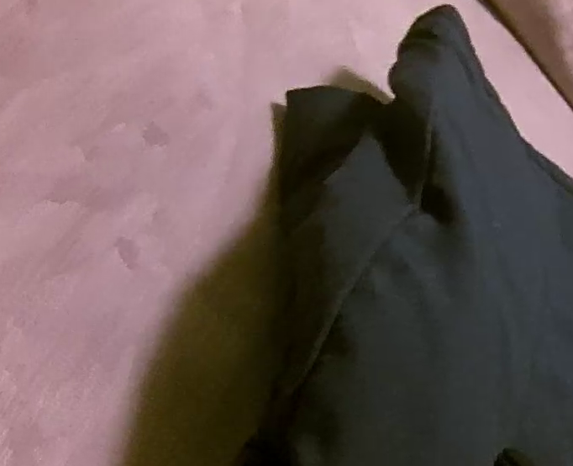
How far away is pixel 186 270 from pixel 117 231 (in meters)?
0.028

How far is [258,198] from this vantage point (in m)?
0.254

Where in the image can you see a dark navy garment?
[462,293]

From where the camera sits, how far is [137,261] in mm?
200

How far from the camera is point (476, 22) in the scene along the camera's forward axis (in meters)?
0.597

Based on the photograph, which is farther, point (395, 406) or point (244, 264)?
point (244, 264)

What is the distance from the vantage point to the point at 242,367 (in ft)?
0.673

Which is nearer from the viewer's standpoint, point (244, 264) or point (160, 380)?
point (160, 380)

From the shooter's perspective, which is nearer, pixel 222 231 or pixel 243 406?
pixel 243 406

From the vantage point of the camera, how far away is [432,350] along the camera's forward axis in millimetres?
146

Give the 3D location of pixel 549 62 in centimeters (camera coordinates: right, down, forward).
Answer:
(29.6, -20.4, 66.4)

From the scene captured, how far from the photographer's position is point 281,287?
0.237 meters

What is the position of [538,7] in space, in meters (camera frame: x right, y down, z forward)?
(0.271, -0.261, 0.634)

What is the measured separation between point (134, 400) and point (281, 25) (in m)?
0.237

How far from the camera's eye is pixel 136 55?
249mm

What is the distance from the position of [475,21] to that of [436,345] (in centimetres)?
53.1

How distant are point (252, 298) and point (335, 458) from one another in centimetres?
10.5

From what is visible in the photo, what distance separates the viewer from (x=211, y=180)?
24.2cm
